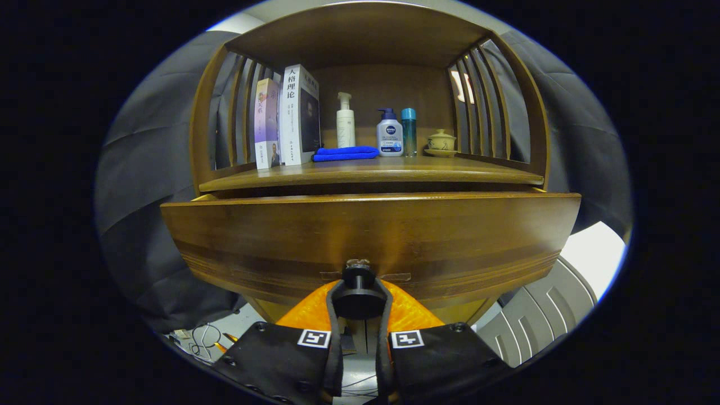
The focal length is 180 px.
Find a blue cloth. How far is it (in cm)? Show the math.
Pixel: (356, 152)
Endpoints: (313, 155), (379, 151)
Span in the image = sqrt((379 - 313)**2 + (155 - 151)**2) = 66 px
Actual span ~ 13.6 cm
Distance from the camera = focal length * actual span / span in the image = 180 * 13.6 / 66 = 37.1 cm
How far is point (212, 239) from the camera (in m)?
0.15
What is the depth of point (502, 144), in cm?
26.3
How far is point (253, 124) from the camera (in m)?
0.31
